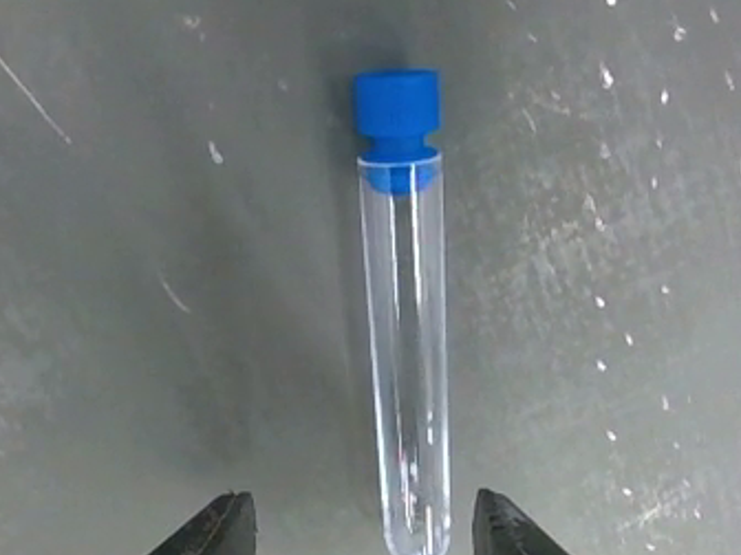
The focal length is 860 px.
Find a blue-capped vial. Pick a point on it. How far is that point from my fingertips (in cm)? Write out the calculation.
Where the fingertips would meet: at (360, 515), depth ≈ 14.9 cm
Blue-capped vial: at (395, 100), depth ≈ 12.4 cm
Forward = object depth - fingertip depth = 12.4 - 14.9 = -2.5 cm
Right of the fingertips ≈ 0.5 cm
Down from the fingertips ≈ -6.3 cm
Total distance = sqrt(forward^2 + right^2 + down^2) = sqrt((-2.5)^2 + 0.5^2 + (-6.3)^2) = 6.8 cm
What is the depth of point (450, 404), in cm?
15.9
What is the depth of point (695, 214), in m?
0.152
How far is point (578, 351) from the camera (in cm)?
15.9
